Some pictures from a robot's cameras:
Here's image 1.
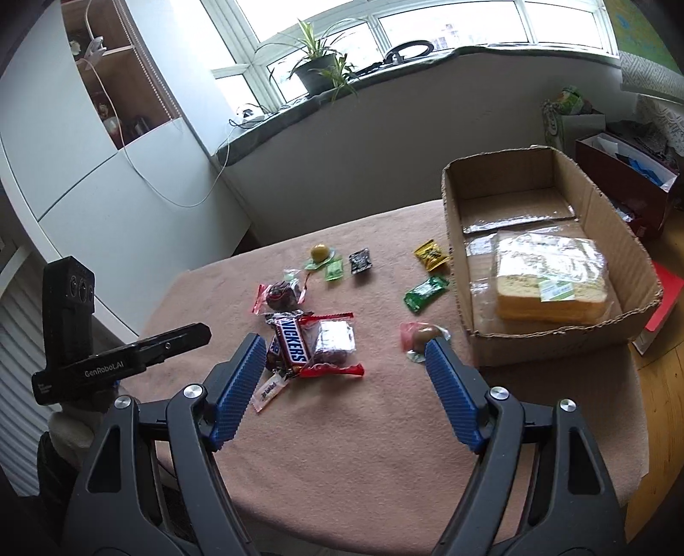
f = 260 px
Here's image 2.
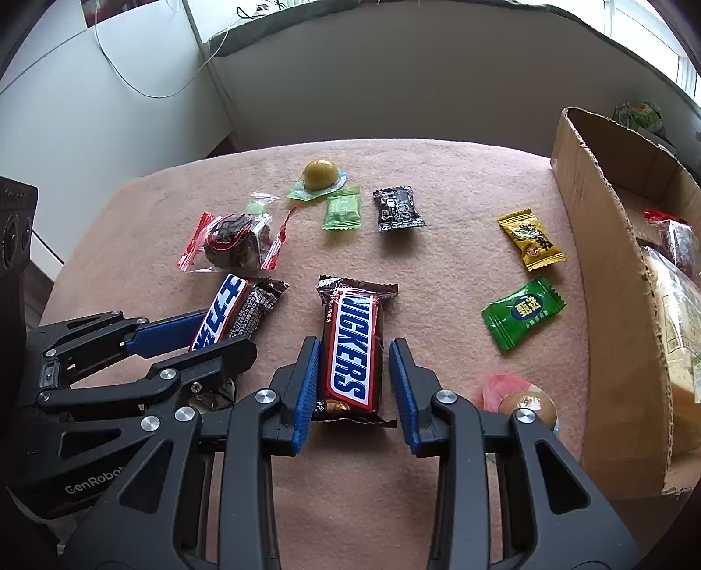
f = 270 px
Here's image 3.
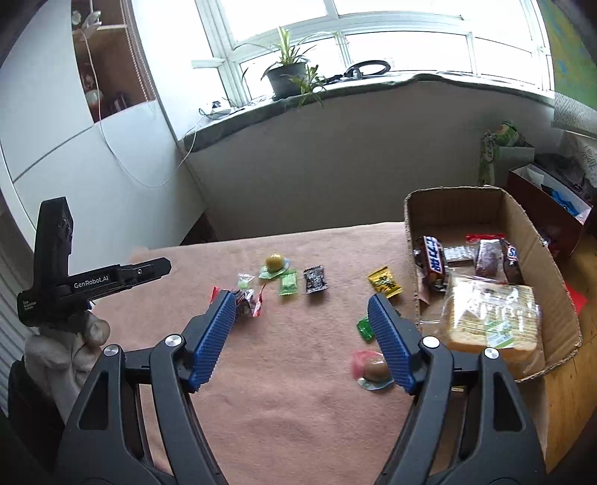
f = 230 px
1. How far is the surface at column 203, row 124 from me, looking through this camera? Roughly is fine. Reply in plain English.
83 centimetres.
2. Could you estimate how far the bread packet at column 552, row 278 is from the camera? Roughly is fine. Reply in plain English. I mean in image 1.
The depth is 16 centimetres.
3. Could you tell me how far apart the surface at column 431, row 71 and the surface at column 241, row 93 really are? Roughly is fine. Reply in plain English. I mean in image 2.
The distance is about 50 centimetres.
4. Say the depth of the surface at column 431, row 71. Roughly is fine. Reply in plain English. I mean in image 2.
46 centimetres, roughly.
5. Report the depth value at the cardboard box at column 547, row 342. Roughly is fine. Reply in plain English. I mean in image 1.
Somewhere near 12 centimetres.
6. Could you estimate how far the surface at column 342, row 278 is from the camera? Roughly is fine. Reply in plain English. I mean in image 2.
About 14 centimetres.
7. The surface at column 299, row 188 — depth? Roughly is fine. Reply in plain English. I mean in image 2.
Approximately 20 centimetres.
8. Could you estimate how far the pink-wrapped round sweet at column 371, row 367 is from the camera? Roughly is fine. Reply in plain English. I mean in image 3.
The pink-wrapped round sweet at column 371, row 367 sits about 18 centimetres away.
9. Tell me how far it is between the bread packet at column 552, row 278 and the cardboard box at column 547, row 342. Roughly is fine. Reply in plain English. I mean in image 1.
Somewhere around 6 centimetres.
